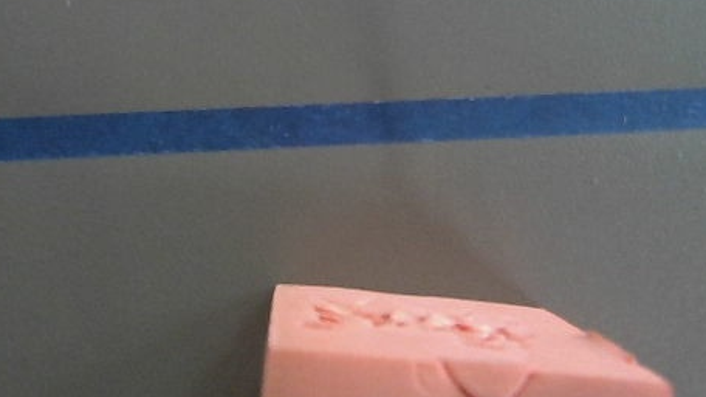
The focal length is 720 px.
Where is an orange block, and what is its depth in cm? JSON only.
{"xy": [454, 393], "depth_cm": 11.5}
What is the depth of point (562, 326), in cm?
15.9
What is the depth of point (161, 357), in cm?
16.3
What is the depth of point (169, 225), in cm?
16.5
